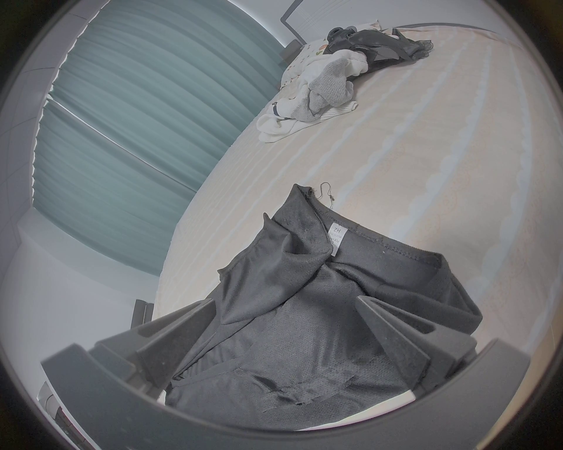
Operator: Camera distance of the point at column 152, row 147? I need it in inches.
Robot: 41.8 inches.
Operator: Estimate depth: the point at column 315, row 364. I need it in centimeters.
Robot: 9.3 centimeters.
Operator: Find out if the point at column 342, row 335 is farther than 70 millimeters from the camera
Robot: Yes.
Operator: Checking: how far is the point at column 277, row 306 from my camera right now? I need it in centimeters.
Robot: 15.0 centimeters.
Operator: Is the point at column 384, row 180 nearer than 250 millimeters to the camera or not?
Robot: Yes.
